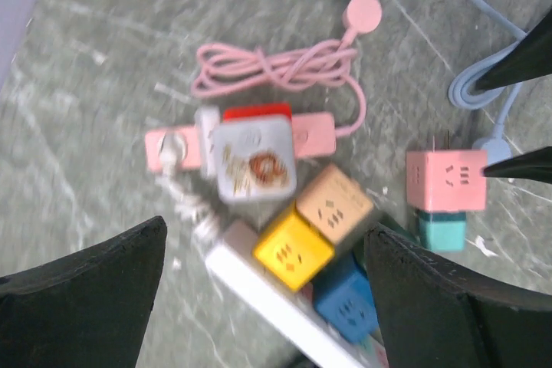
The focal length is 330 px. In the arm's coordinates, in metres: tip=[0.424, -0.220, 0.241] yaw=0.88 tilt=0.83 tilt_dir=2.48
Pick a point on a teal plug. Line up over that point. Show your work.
Teal plug: at (443, 225)
Spot straight below the gripper: (282, 189)
Error right in the picture: about 0.167 m
Error up in the picture: about -0.033 m
Picture right, in the arm's axes = (cos(yaw), sin(yaw)) = (cos(0.88), sin(0.88)) = (0.637, 0.771)
Picture up, in the arm's axes = (-sin(yaw), cos(yaw)) = (-0.771, 0.637)
Move = error right * picture right + error up * picture up = 0.167 * (0.637, 0.771) + (-0.033) * (-0.771, 0.637) = (0.132, 0.108) m
New position = tip + move = (0.424, -0.220) + (0.132, 0.108) = (0.556, -0.112) m
Distance to move = sqrt(0.132^2 + 0.108^2) = 0.171 m
Lined up already (within 0.02 m)? 0.171 >= 0.02, so no
